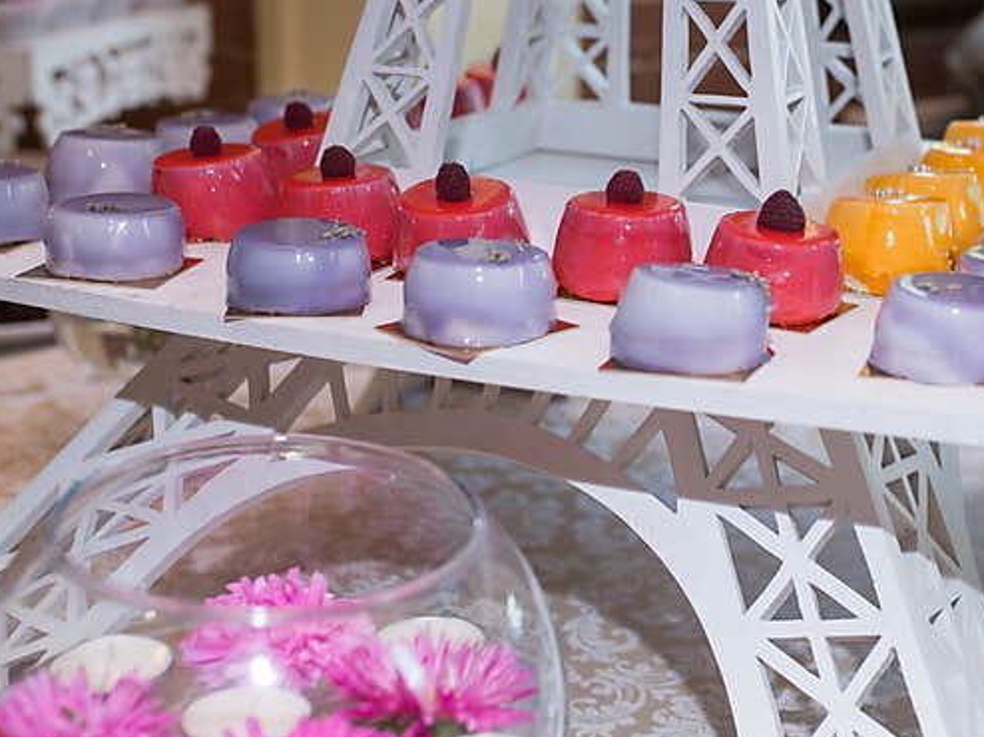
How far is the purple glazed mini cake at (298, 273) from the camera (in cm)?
81.0
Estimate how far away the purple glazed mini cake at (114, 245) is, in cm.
85.8
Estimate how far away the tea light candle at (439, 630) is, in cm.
60.4
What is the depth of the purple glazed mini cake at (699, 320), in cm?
74.7
